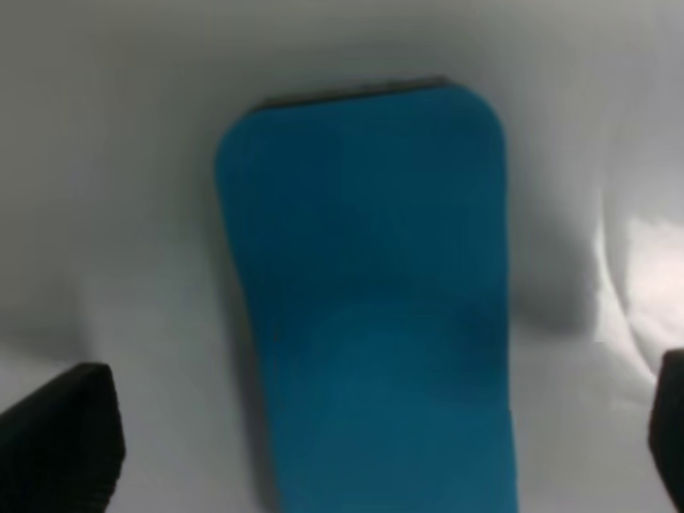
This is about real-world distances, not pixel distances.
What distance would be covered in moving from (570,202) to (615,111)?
1.6 centimetres

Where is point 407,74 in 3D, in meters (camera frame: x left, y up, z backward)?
(-0.010, 0.028, -0.101)

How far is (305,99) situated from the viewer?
10.2 centimetres

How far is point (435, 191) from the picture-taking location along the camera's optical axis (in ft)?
0.348

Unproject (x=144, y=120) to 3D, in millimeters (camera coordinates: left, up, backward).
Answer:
(31, 21, -102)

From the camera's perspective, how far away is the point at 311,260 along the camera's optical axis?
0.109m

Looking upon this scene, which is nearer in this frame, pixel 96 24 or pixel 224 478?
pixel 96 24

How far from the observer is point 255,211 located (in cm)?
10.6

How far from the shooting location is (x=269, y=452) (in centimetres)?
12.6

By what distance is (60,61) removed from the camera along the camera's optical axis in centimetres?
9.8

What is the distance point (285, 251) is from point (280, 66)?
3.0 centimetres

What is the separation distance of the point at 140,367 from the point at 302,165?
0.158 ft

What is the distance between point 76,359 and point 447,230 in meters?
0.070

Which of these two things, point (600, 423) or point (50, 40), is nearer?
point (50, 40)

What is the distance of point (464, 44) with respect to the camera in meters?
0.099

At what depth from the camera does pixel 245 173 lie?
104mm

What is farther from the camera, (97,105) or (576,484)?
(576,484)

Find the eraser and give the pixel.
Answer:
(368, 300)
